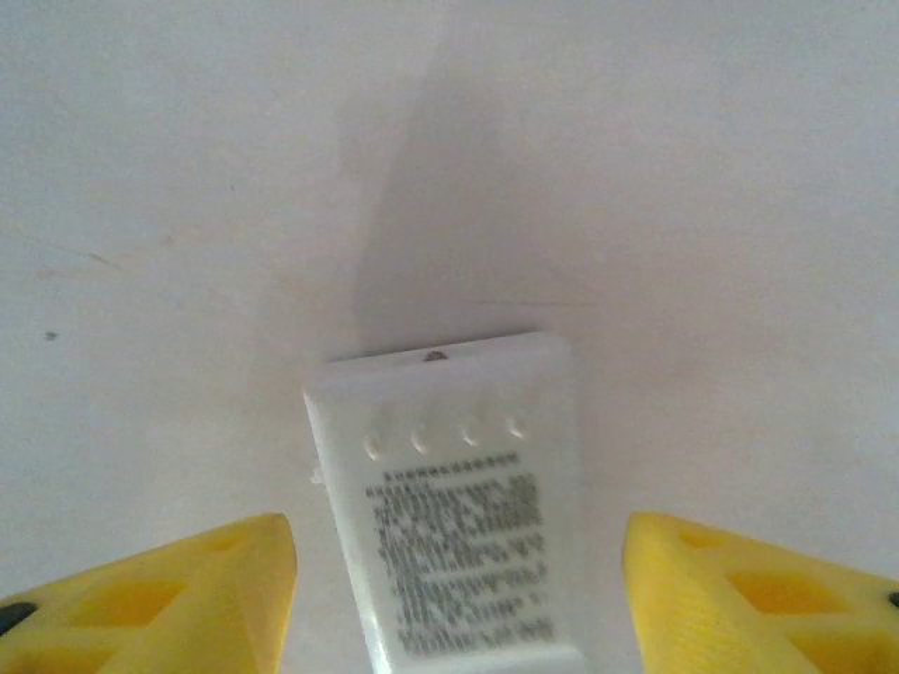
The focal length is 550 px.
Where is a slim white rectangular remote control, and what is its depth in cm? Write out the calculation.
Pixel: (447, 443)
Endpoints: (336, 520), (579, 501)
Span in the image = √((579 - 336)² + (520 - 501)²) = 244 px
Actual span ≈ 4.6 cm
Depth = focal length · actual span / span in the image = 550 · 4.6 / 244 = 10.4 cm
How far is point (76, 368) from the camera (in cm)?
10.8
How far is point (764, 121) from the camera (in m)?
0.100
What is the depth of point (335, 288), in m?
0.105
